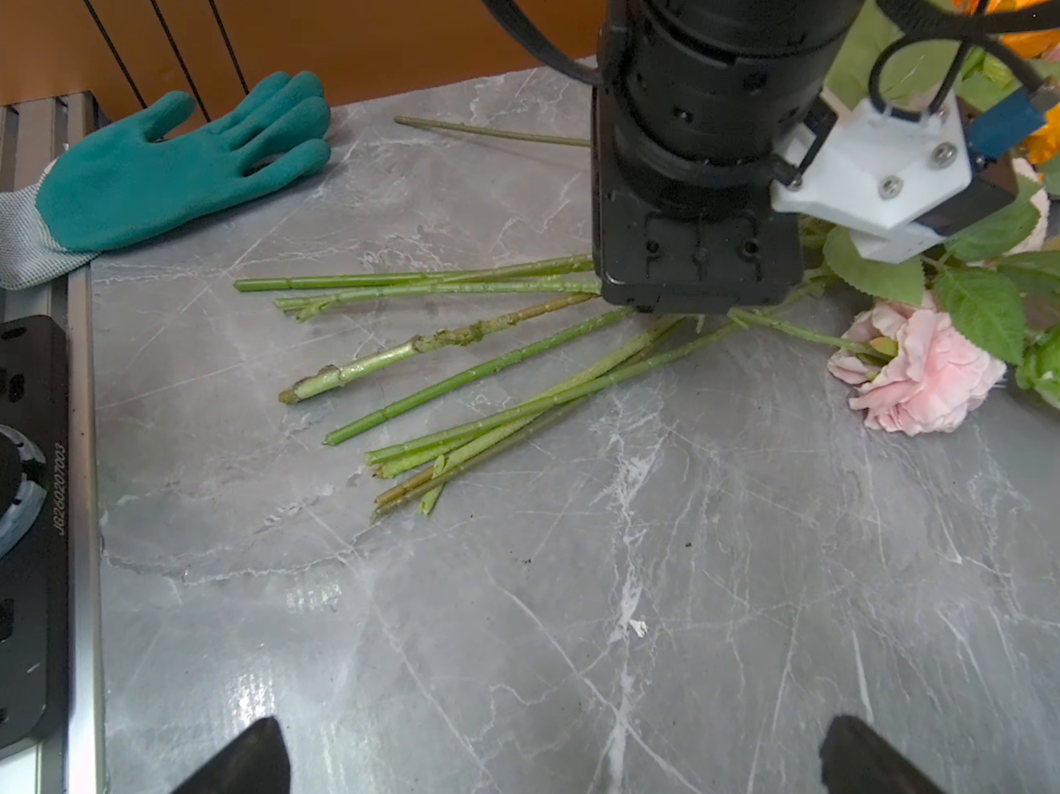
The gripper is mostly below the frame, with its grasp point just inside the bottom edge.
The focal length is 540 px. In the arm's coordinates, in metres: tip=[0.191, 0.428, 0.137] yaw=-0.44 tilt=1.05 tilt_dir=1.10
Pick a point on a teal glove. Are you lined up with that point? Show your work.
Teal glove: at (125, 186)
Spot straight below the gripper: (542, 784)
Gap right in the image ≈ -0.259 m
Gap up in the image ≈ 0.286 m
Image right, in the arm's axes = (cos(yaw), sin(yaw)) = (cos(-0.44), sin(-0.44)) = (0.905, -0.426)
Image up, in the arm's axes = (-sin(yaw), cos(yaw)) = (0.426, 0.905)
Move = gap right × image right + gap up × image up = -0.259 × (0.905, -0.426) + 0.286 × (0.426, 0.905) = (-0.113, 0.369) m
New position = tip + move = (0.191, 0.428) + (-0.113, 0.369) = (0.078, 0.797) m
Distance to move = √((-0.113)² + 0.369²) = 0.386 m
Lined up (within 0.02 m)? 0.386 ≥ 0.02, so no
